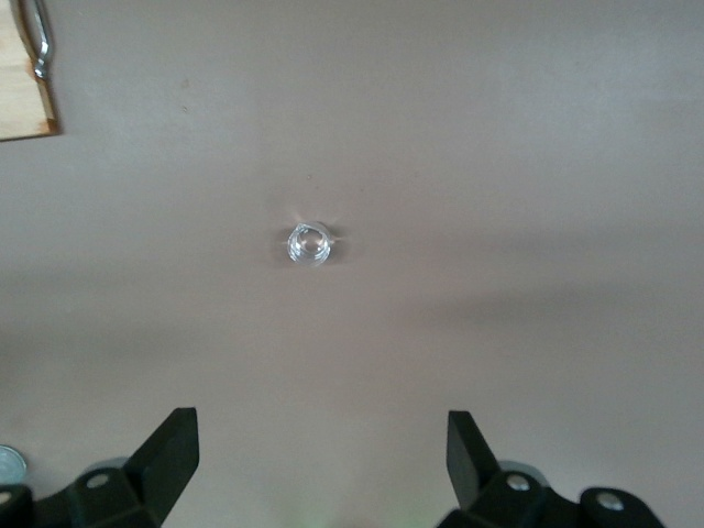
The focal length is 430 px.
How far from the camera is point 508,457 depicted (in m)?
0.629

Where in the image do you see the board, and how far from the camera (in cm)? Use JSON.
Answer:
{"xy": [24, 83], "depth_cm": 48.2}

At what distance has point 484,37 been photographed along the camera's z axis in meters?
0.489

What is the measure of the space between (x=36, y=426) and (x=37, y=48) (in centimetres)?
50.6

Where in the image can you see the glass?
(308, 243)

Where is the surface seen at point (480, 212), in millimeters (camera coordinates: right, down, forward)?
(159, -67, 540)

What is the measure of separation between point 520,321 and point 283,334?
0.323 m

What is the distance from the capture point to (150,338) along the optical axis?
579 mm

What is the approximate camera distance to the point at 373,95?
0.504 meters

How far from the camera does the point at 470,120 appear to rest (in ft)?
1.679

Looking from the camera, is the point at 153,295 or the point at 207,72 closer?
the point at 207,72

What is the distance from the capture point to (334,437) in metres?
0.619

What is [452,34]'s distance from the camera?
488mm

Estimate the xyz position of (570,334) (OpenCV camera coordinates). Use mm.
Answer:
(296, 95, 582)

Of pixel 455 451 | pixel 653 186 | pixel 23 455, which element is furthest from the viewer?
pixel 23 455

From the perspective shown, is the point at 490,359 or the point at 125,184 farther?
the point at 490,359

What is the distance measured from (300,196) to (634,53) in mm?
429

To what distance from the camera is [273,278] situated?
1.834ft

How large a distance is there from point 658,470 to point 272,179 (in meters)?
0.705
